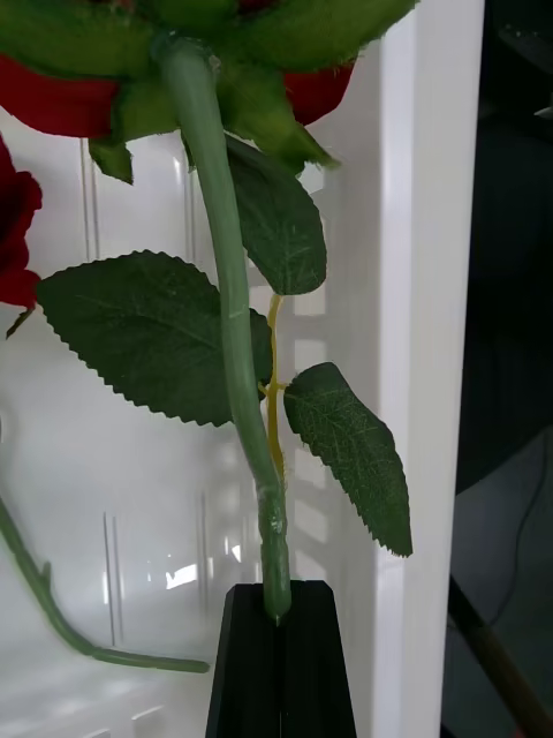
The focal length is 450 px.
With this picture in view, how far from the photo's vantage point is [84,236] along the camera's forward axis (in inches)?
8.17

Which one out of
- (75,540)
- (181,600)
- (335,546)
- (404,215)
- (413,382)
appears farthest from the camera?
(413,382)

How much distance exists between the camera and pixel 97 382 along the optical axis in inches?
8.49

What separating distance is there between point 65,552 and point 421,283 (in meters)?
0.275

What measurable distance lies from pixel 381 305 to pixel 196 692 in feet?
0.753

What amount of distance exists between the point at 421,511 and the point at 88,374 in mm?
261

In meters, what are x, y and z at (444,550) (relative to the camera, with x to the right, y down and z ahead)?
(0.141, 0.146, 0.365)

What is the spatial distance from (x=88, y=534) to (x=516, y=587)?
203.0 cm

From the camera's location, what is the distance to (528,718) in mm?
572

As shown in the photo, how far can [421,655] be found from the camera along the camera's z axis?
357 millimetres

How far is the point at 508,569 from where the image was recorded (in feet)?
5.672

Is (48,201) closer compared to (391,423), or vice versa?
(391,423)

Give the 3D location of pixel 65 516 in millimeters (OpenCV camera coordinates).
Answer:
(-98, 69, 214)

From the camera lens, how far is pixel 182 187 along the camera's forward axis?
0.740ft

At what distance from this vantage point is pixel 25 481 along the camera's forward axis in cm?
20.5

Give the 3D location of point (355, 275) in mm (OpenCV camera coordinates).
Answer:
(32, -36, 170)

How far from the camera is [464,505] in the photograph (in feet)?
5.099

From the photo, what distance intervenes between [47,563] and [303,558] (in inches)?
4.75

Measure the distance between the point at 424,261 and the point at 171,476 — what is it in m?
0.226

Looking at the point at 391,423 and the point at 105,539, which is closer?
the point at 391,423

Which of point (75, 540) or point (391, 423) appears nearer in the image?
point (391, 423)

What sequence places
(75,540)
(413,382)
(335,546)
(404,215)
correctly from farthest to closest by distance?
1. (413,382)
2. (75,540)
3. (335,546)
4. (404,215)

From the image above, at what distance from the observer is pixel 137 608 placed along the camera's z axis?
9.22 inches
